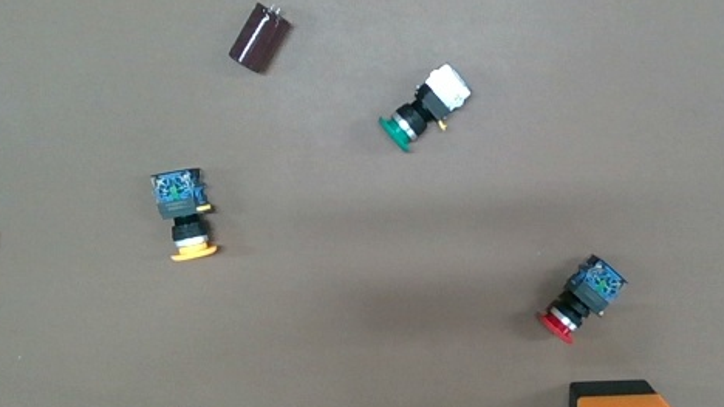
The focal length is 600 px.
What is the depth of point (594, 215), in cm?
54.7
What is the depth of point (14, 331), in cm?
56.4
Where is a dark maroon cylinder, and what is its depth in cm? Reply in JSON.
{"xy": [262, 36], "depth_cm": 49.5}
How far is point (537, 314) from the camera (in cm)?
56.3
